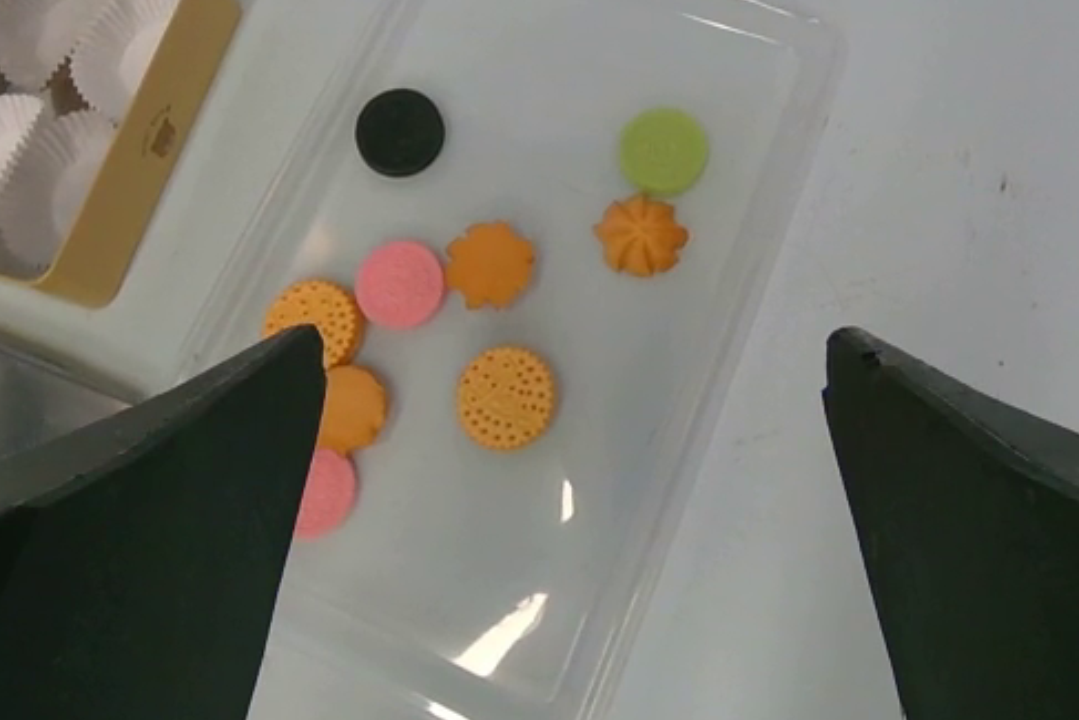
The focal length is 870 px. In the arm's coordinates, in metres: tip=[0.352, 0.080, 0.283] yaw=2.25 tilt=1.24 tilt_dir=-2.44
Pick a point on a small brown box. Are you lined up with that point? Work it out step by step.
Small brown box: pixel (91, 262)
Spot straight below the gripper: (612, 483)
Gap right in the picture ≈ -0.249 m
Gap up in the picture ≈ 0.101 m
Picture right, in the arm's axes = (cos(yaw), sin(yaw)) = (cos(2.25), sin(2.25)) = (-0.628, 0.778)
Picture up, in the arm's axes = (-sin(yaw), cos(yaw)) = (-0.778, -0.628)
Move = gap right × picture right + gap up × picture up = -0.249 × (-0.628, 0.778) + 0.101 × (-0.778, -0.628) = (0.078, -0.257) m
Target = tip + move = (0.352, 0.080) + (0.078, -0.257) = (0.430, -0.177) m
Length of the move = √(0.078² + (-0.257)²) = 0.269 m
Lined up (within 0.02 m)? 0.269 ≥ 0.02, so no
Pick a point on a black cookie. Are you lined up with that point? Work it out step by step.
Black cookie: pixel (402, 125)
Spot straight below the gripper: (612, 483)
Gap right in the picture ≈ -0.105 m
Gap up in the picture ≈ 0.177 m
Picture right, in the arm's axes = (cos(yaw), sin(yaw)) = (cos(2.25), sin(2.25)) = (-0.628, 0.778)
Picture up, in the arm's axes = (-sin(yaw), cos(yaw)) = (-0.778, -0.628)
Move = gap right × picture right + gap up × picture up = -0.105 × (-0.628, 0.778) + 0.177 × (-0.778, -0.628) = (-0.072, -0.193) m
Target = tip + move = (0.352, 0.080) + (-0.072, -0.193) = (0.280, -0.113) m
Length of the move = √((-0.072)² + (-0.193)²) = 0.206 m
Lined up (within 0.02 m)? 0.206 ≥ 0.02, so no
